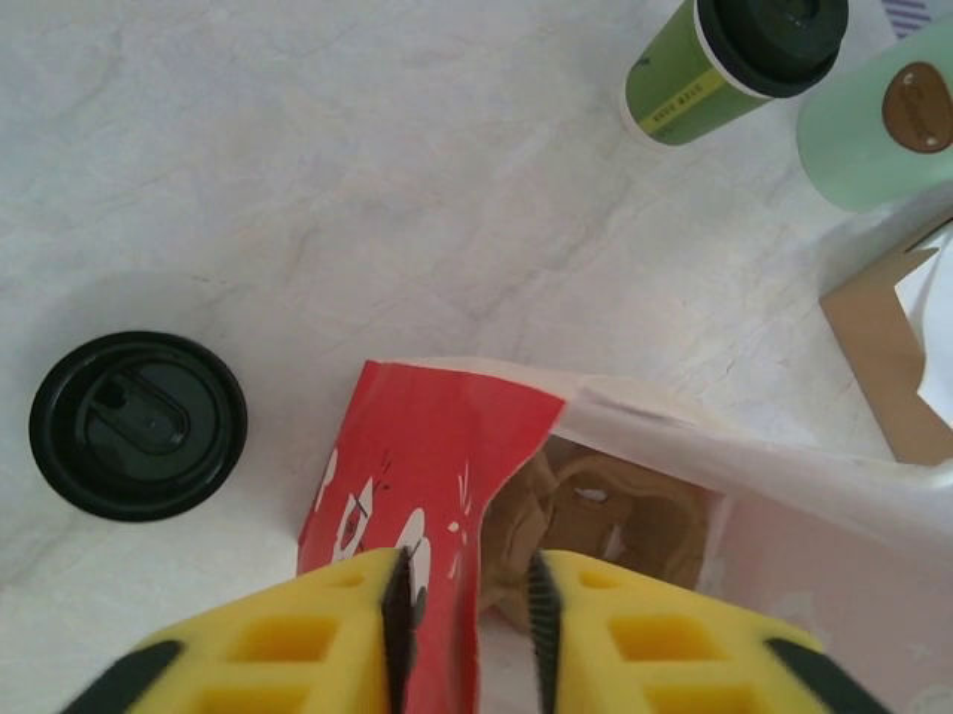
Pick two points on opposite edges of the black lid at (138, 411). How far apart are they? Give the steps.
Physical size ≈ 8.9 cm
Edge pixels: (138, 332), (138, 519)
Size in the image = 519 − 332 = 187 px
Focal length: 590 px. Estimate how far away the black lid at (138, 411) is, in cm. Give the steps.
Depth = focal length × physical size / size in the image = 590 × 8.9 / 187 = 28.1 cm
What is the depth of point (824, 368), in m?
0.440
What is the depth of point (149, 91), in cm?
31.4
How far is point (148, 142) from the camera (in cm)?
31.2
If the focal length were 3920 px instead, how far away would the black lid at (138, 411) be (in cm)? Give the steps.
Depth = focal length × physical size / size in the image = 3920 × 8.9 / 187 = 186.6 cm
